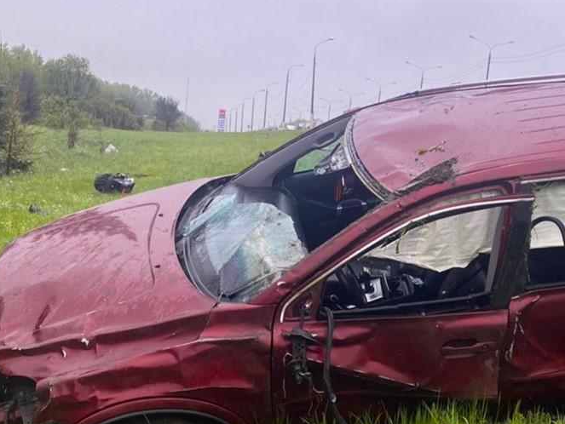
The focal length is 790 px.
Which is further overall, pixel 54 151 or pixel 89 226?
pixel 54 151

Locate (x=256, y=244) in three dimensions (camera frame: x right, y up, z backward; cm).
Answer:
(-13, -19, -443)

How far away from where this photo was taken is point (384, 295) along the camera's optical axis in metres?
3.89

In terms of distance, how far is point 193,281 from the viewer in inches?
163

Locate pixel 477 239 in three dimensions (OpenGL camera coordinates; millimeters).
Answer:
(978, -136, -3858)

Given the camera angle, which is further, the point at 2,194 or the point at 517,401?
the point at 2,194

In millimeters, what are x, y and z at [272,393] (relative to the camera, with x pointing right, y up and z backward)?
(-47, -893, -3838)

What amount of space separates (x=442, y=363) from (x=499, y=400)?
0.41m

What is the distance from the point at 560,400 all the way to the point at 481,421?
47cm

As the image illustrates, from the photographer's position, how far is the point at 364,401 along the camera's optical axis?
3868 millimetres

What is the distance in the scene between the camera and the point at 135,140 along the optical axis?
4400 centimetres

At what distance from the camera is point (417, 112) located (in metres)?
4.96

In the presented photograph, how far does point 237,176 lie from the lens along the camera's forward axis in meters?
5.56

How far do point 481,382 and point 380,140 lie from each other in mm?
1563

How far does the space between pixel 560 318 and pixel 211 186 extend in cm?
280

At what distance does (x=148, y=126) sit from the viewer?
2951 inches

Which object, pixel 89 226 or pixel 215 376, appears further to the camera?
pixel 89 226

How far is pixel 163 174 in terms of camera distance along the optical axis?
82.4 ft

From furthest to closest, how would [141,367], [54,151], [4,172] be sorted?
[54,151]
[4,172]
[141,367]

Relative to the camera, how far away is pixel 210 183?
583 cm

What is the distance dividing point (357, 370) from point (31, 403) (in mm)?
1540

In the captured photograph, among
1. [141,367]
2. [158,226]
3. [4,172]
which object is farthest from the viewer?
[4,172]

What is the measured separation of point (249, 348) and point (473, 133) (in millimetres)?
1708
